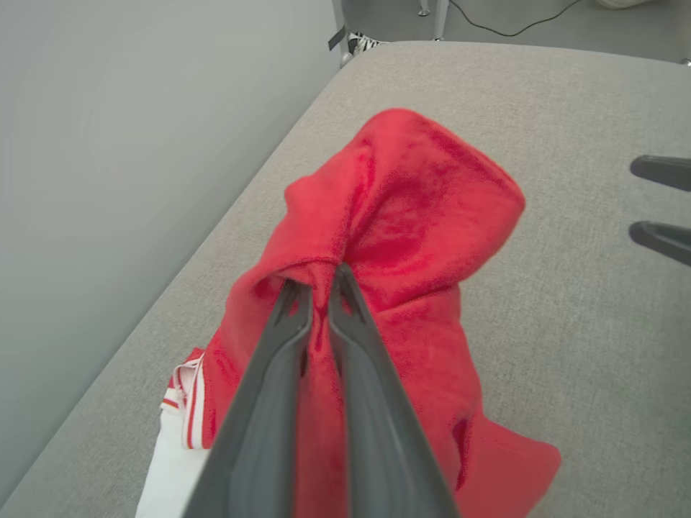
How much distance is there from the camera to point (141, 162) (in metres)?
0.34

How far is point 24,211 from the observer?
0.850ft

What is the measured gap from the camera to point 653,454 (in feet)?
0.69

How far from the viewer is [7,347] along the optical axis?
0.27 m

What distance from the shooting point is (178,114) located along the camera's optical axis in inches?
14.57

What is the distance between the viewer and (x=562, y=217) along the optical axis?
30.8cm

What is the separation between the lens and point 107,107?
302 mm

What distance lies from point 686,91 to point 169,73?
1.794 ft

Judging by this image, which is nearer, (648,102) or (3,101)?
(3,101)

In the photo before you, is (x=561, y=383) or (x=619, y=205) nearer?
(x=561, y=383)

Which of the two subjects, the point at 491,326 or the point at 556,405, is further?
the point at 491,326

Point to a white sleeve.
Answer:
(171, 461)

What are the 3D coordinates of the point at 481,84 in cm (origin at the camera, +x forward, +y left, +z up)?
(43.7, -16.6, 21.3)

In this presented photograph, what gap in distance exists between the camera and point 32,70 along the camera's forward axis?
244 millimetres

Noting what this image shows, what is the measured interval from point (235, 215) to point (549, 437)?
315 millimetres

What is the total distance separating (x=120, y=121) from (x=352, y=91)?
291 mm

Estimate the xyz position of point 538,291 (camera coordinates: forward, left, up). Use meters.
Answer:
(0.270, -0.139, -0.024)

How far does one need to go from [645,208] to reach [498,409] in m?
0.22
